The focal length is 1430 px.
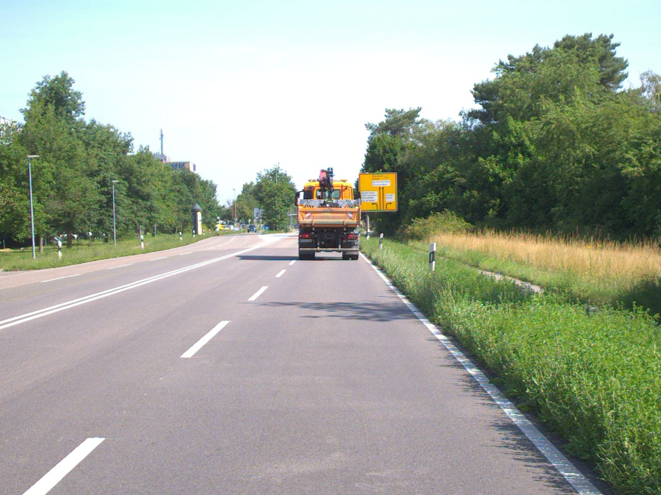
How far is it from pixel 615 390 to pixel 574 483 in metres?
0.94

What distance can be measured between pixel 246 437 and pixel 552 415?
7.98 feet

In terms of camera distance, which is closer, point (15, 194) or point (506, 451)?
point (506, 451)

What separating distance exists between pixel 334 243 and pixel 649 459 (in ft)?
164

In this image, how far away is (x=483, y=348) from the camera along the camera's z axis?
16.3 meters

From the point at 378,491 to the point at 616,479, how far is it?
134 cm

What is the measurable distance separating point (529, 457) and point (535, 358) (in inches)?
129

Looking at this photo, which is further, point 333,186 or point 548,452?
point 333,186

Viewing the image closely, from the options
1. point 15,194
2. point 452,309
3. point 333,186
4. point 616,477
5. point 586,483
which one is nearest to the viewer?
point 616,477

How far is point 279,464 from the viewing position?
9.02 m

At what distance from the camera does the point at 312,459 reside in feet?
30.8

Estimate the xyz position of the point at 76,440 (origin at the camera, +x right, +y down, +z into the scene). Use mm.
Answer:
(-1770, 1335, 9988)

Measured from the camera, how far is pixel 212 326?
68.3 ft

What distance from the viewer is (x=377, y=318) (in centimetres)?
2277

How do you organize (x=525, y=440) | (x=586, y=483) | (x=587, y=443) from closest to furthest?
(x=586, y=483)
(x=587, y=443)
(x=525, y=440)

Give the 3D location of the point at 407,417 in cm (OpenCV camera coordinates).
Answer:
(61, 134, 1133)

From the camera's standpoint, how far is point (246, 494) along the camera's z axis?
8025mm

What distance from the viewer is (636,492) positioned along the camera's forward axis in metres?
7.85

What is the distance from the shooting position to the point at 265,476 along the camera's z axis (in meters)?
8.65

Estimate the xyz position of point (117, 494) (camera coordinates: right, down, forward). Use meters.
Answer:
(-1.20, 1.38, 8.05)

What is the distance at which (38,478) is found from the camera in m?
8.51

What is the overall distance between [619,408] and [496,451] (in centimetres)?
107

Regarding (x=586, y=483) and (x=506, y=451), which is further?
(x=506, y=451)
